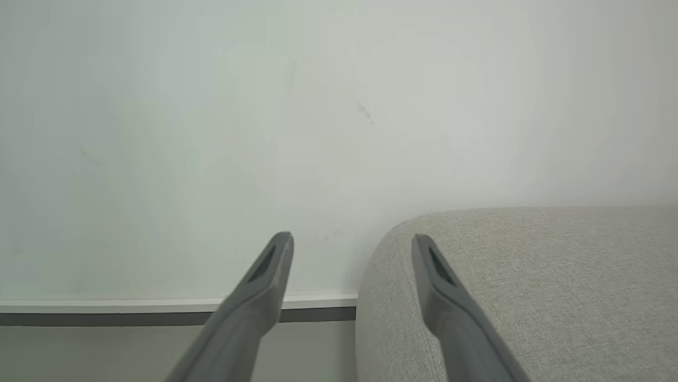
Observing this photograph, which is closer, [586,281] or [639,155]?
[586,281]

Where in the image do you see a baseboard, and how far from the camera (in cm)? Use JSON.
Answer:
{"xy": [85, 310], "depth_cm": 58.6}

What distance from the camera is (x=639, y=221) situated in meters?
0.304

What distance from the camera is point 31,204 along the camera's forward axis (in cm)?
50.2

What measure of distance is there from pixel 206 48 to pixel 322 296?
0.461 metres

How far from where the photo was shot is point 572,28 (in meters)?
0.410

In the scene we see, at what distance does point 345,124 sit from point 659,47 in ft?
1.570

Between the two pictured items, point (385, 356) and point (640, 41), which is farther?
point (640, 41)

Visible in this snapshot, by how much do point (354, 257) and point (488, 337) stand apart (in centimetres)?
51.2

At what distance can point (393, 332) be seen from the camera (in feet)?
0.839

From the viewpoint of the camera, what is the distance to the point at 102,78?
1.413ft

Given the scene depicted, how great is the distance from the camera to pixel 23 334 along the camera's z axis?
579 mm

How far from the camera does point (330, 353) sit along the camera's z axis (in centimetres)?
55.9

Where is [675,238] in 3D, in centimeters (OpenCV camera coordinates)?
(33.7, 4.5, 26.6)

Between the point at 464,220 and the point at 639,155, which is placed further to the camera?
the point at 639,155

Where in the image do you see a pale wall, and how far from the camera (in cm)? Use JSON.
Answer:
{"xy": [271, 130], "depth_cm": 46.5}

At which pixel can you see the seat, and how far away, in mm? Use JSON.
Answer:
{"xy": [580, 298], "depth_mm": 212}

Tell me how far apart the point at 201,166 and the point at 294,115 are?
16.7 centimetres

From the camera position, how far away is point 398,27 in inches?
16.25

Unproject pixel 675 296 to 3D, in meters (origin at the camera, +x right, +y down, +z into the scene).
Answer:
(0.260, 0.079, 0.200)
